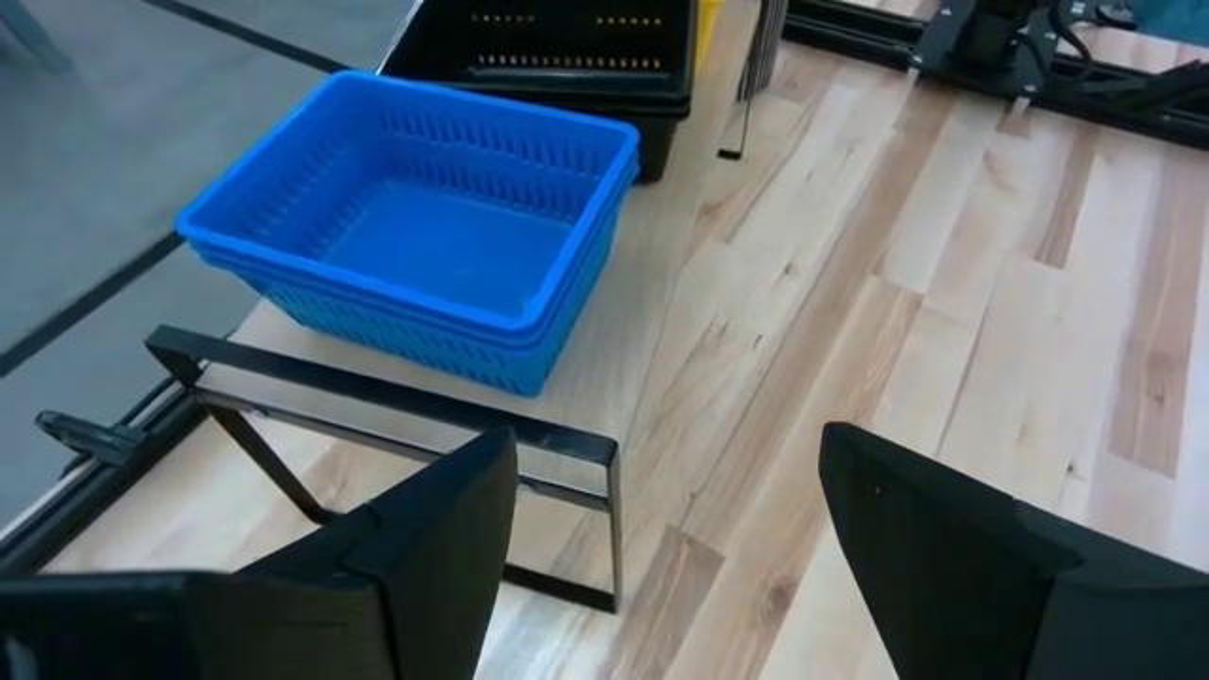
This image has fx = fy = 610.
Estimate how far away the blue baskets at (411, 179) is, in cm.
28.7
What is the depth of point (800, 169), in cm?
56.9
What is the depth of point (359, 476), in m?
0.406
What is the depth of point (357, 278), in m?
0.225
